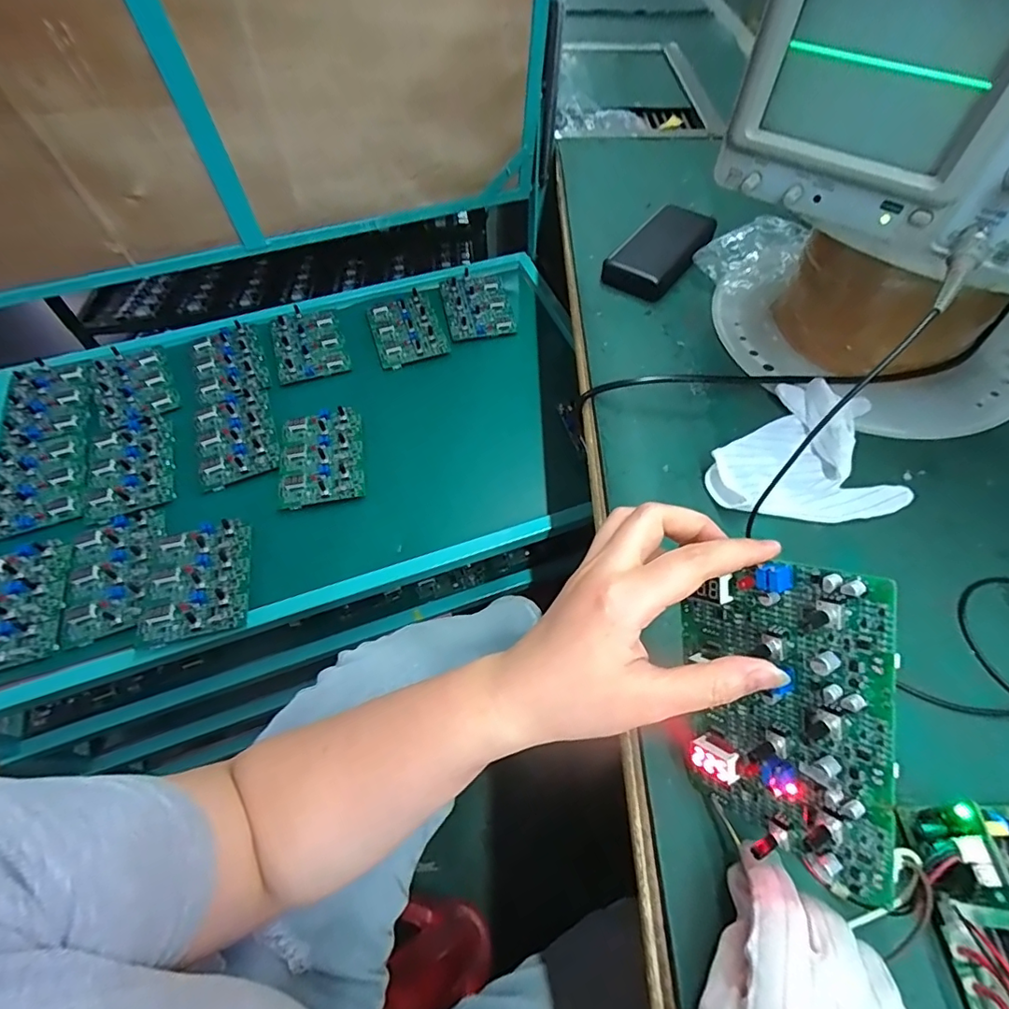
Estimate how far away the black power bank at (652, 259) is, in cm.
61.3
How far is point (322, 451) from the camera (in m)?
0.675
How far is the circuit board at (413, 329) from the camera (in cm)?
81.7
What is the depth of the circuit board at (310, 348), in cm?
80.7
